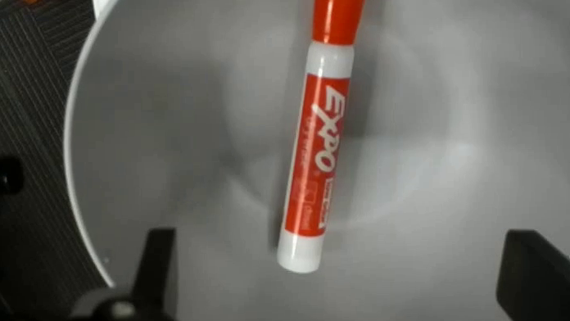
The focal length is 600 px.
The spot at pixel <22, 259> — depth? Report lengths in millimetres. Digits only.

1106

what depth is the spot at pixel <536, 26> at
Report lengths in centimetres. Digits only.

19.3

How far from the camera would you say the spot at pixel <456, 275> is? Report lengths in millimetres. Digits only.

240

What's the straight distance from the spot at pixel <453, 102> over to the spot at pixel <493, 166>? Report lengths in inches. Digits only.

1.1

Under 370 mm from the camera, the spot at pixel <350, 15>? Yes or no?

Yes

